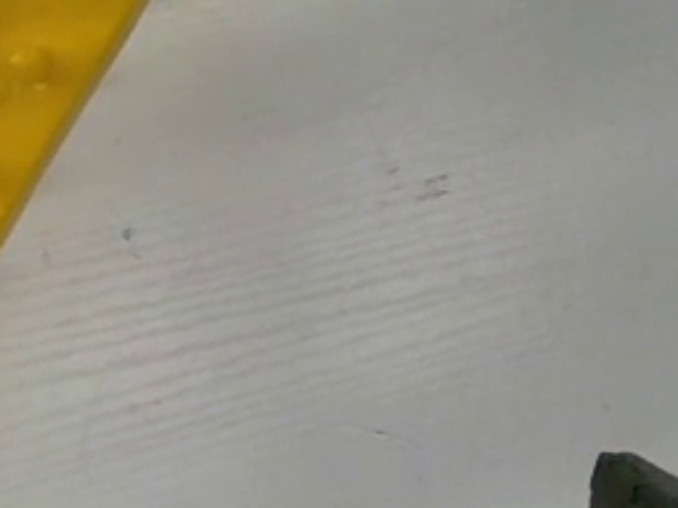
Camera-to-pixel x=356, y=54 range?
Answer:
~315 millimetres
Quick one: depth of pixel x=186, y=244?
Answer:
~322 millimetres
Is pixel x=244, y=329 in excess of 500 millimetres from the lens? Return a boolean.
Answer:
false
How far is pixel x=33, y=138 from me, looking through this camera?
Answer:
~301 millimetres
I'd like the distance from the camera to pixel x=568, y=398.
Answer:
~345 millimetres
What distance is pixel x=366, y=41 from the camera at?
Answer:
~315 millimetres
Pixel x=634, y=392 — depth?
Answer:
~347 millimetres
